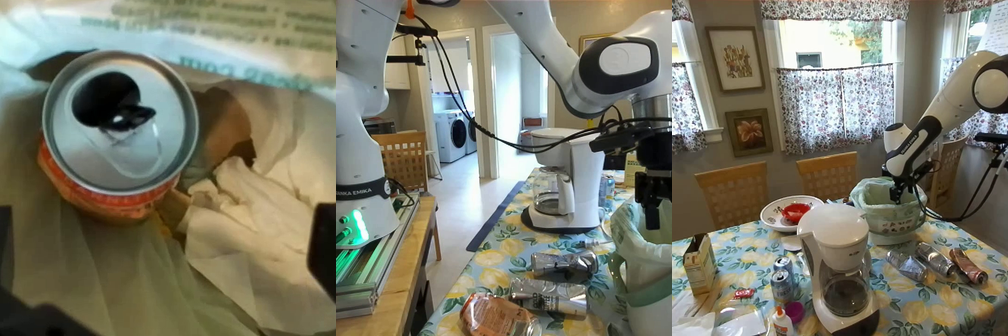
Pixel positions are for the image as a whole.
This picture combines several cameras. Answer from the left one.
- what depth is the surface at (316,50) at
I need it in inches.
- Approx. 4.9 inches.
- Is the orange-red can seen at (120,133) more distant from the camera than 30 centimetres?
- Nope.
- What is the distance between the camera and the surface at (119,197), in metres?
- Approx. 0.189 metres.
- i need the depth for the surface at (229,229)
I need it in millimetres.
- Approx. 323 millimetres.
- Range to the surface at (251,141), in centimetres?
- Approx. 32.9 centimetres.
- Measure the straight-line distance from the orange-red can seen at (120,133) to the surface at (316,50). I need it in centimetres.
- Approx. 7.2 centimetres.
